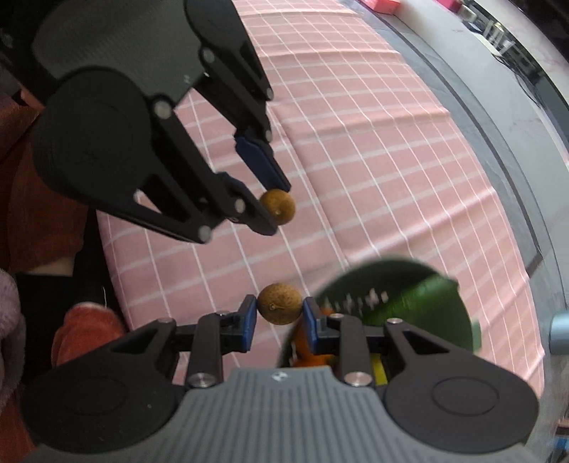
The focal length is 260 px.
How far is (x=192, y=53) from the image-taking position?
88 mm

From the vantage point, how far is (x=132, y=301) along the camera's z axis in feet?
0.811

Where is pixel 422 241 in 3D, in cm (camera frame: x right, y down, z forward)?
(18.3, 0.0, 31.0)

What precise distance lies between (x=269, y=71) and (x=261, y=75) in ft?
0.941

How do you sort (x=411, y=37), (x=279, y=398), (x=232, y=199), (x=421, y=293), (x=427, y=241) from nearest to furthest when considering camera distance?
(x=279, y=398), (x=232, y=199), (x=421, y=293), (x=427, y=241), (x=411, y=37)

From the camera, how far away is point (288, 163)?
0.311m

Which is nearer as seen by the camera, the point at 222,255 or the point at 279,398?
the point at 279,398

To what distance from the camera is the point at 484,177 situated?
14.38 inches

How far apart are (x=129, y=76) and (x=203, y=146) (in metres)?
0.246

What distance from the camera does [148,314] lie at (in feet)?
0.808

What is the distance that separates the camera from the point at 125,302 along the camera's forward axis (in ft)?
0.812

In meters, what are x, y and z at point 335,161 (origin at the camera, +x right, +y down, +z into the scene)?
(0.069, -0.101, 0.322)

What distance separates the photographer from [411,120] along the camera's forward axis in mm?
367

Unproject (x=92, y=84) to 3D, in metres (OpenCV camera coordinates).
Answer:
(-0.060, -0.049, 0.057)

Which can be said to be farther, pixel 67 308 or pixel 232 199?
pixel 67 308

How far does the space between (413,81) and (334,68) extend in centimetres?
17.0

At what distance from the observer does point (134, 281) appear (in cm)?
25.3

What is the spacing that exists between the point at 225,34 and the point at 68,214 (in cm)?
27.8

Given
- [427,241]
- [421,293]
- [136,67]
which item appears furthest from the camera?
[427,241]

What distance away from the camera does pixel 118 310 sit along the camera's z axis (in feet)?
0.854

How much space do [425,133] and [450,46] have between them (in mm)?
1402

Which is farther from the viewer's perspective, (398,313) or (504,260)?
(504,260)

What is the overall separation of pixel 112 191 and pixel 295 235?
0.749 feet
